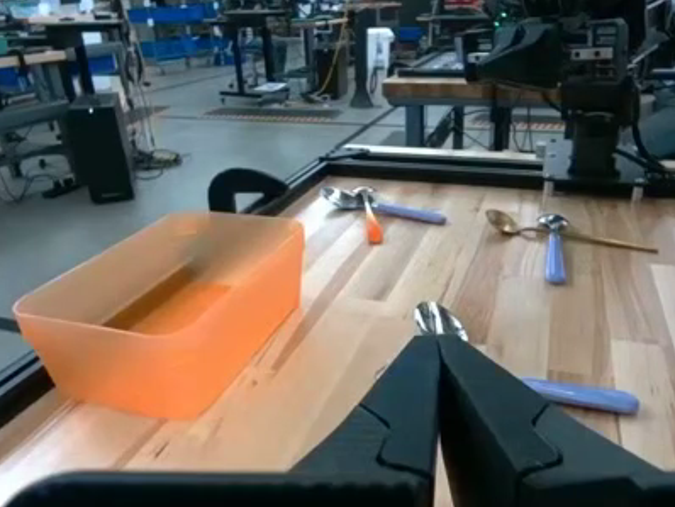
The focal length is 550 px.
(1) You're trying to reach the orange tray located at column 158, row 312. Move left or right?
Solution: Left.
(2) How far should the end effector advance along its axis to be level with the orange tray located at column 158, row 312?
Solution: 313 millimetres in the pointing direction.
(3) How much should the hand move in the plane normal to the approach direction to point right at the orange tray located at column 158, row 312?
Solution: Go 202 millimetres left and 134 millimetres down.
